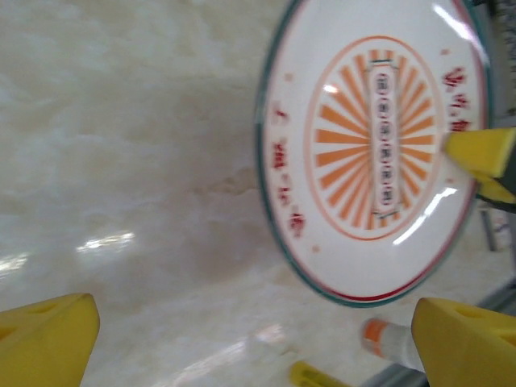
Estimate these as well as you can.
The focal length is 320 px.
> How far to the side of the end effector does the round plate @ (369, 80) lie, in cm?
right 6.6 centimeters
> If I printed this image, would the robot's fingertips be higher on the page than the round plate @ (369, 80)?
no
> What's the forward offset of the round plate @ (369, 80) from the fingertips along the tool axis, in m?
0.126 meters
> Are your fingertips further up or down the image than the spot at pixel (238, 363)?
up
